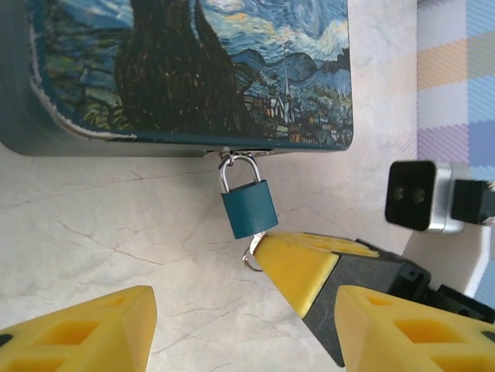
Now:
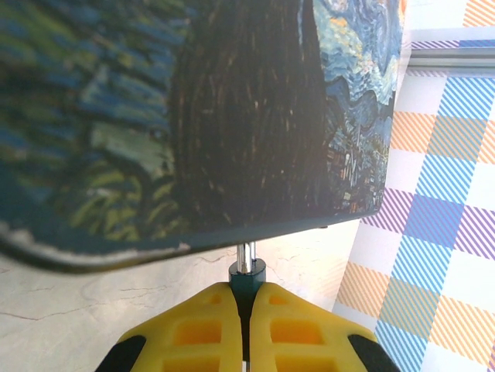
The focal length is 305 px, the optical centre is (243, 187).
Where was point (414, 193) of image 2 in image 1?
[467, 122]
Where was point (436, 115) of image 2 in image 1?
[466, 37]
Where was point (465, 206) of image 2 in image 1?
out of view
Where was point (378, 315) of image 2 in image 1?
hidden
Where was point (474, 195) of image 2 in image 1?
out of view
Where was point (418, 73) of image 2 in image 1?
[433, 5]
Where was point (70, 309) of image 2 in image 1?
[180, 256]
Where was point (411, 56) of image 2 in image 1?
out of view
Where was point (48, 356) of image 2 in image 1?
[175, 289]
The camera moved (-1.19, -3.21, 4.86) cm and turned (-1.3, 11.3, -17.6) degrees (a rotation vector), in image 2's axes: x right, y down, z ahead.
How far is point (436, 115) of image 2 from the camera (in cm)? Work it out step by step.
Match in image 1: (466, 37)
Lens distortion: small
With the camera's turn undone = (466, 37) rotated by (1.3, -11.3, 17.6) degrees = (417, 105)
Shift in x = 417 − 436 = -19 px
Pixels from centre = 417 − 243 = 174 px
Depth = (focal length × move right − pixels from centre × move ahead) ÷ shift = (305 × (-1.19) − 174 × 4.86) ÷ (-19) = (-362.95 − 845.64) ÷ (-19) = -1208.59 ÷ (-19) = 63.6 cm
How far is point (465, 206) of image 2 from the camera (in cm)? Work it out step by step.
Match in image 1: out of view, so can't triangulate
Depth ≈ 57.7 cm
